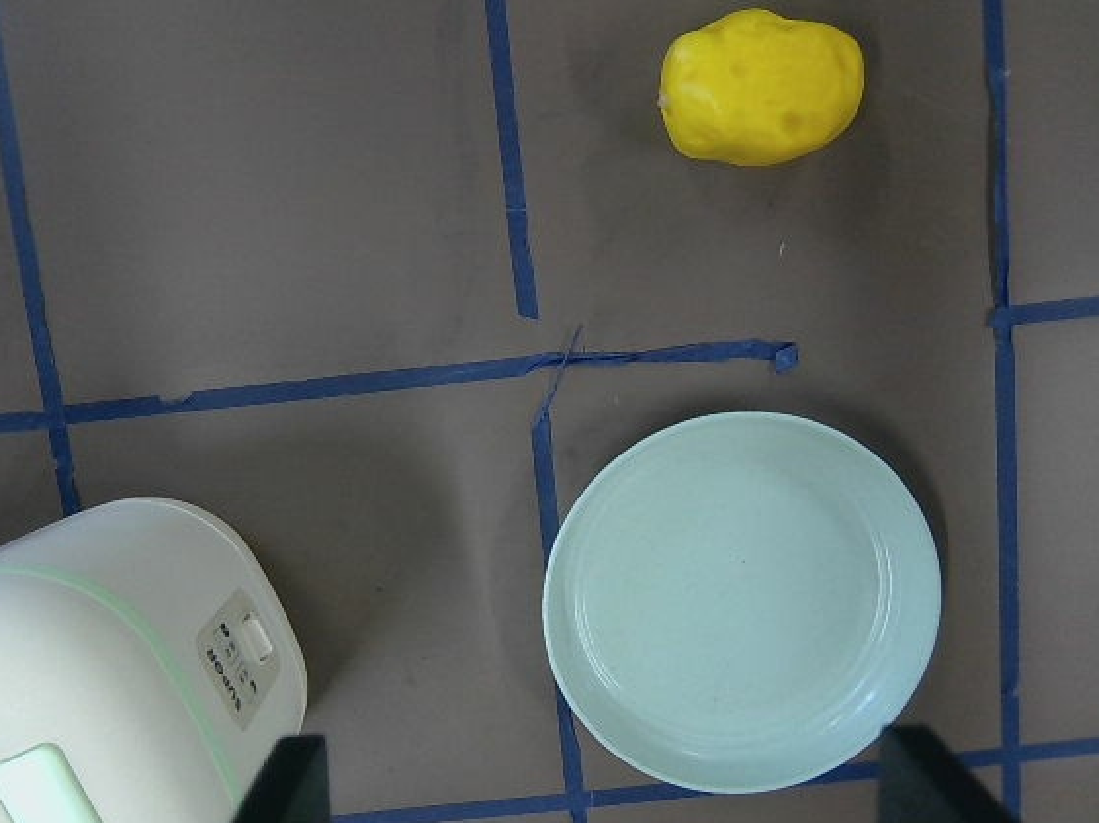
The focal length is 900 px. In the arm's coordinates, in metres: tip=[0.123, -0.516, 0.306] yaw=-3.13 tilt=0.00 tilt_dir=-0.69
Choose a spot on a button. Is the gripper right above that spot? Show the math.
Button: at (259, 636)
Where the gripper would land: (557, 480)
Error right in the picture ≈ -0.136 m
Error up in the picture ≈ -0.057 m
Picture right, in the arm's axes = (cos(yaw), sin(yaw)) = (cos(-3.13), sin(-3.13)) = (-1.000, -0.012)
Picture up, in the arm's axes = (-sin(yaw), cos(yaw)) = (0.012, -1.000)
Move = error right × picture right + error up × picture up = -0.136 × (-1.000, -0.012) + (-0.057) × (0.012, -1.000) = (0.135, 0.059) m
Target = tip + move = (0.123, -0.516) + (0.135, 0.059) = (0.258, -0.457) m
Distance to move = √(0.135² + 0.059²) = 0.147 m
Lined up (within 0.02 m)? 0.147 ≥ 0.02, so no
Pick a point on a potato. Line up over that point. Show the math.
Potato: at (759, 85)
Where the gripper would land: (557, 480)
Error right in the picture ≈ 0.087 m
Error up in the picture ≈ 0.179 m
Picture right, in the arm's axes = (cos(yaw), sin(yaw)) = (cos(-3.13), sin(-3.13)) = (-1.000, -0.012)
Picture up, in the arm's axes = (-sin(yaw), cos(yaw)) = (0.012, -1.000)
Move = error right × picture right + error up × picture up = 0.087 × (-1.000, -0.012) + 0.179 × (0.012, -1.000) = (-0.085, -0.180) m
Target = tip + move = (0.123, -0.516) + (-0.085, -0.180) = (0.038, -0.696) m
Distance to move = √((-0.085)² + (-0.180)²) = 0.199 m
Lined up before moving (within 0.02 m)? 0.199 ≥ 0.02, so no
